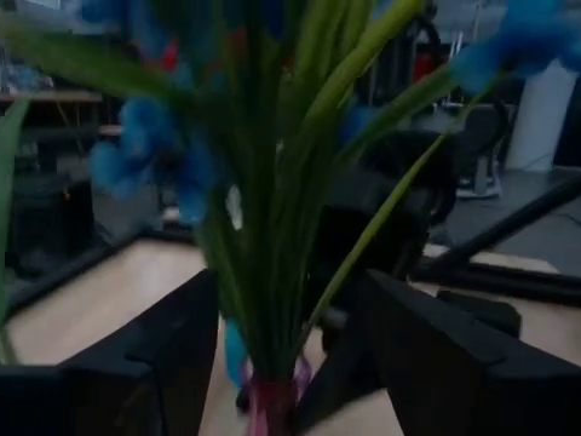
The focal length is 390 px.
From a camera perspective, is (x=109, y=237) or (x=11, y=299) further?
(x=109, y=237)

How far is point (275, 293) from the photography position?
15.1 cm

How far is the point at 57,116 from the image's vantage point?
3343 mm

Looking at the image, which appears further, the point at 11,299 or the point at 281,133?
the point at 11,299

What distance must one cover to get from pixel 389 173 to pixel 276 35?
0.547 ft

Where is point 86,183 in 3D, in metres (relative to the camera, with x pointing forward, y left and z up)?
(2.324, 1.263, 0.214)

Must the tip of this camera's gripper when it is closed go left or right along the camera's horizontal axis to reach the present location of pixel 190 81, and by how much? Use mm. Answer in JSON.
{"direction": "left", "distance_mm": 31}

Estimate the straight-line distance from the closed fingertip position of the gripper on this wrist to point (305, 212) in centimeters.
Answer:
3.7

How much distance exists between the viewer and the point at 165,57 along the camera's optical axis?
11.3cm

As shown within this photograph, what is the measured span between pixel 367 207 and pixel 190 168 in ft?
0.385

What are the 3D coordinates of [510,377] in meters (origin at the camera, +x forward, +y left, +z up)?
(0.057, -0.030, -0.022)

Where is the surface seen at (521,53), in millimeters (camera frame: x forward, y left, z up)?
(119, -67, 48)

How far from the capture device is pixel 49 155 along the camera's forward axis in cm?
353.6

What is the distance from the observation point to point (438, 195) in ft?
0.893

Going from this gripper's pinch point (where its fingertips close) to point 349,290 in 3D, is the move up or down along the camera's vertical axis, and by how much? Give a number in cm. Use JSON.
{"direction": "down", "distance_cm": 2.4}

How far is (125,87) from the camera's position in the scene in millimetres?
113

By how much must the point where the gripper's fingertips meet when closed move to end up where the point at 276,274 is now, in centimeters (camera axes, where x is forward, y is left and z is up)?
(3.7, 0.7, -0.1)

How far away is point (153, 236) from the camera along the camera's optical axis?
2.275 feet

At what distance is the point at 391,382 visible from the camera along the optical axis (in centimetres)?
9.0

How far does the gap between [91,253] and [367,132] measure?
573 mm

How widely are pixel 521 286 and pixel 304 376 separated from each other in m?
0.528

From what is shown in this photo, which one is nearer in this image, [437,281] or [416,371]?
[416,371]

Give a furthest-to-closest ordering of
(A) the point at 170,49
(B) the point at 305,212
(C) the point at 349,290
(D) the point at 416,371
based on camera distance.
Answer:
(C) the point at 349,290 → (B) the point at 305,212 → (A) the point at 170,49 → (D) the point at 416,371

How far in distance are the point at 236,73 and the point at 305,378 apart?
150mm

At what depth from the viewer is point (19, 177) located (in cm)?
227.0

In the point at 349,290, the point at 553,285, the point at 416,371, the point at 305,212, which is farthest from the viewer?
the point at 553,285

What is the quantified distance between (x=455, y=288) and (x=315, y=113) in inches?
22.37
